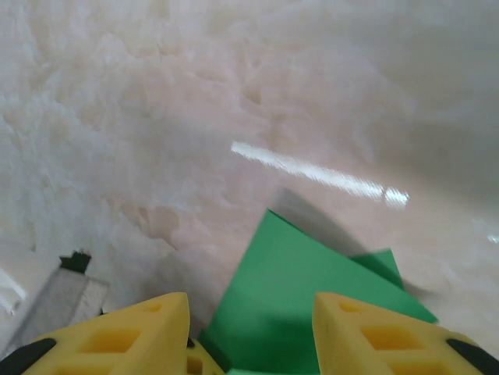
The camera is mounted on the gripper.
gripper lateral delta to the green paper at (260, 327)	Right 6 millimeters.
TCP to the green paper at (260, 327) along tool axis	57 millimeters.
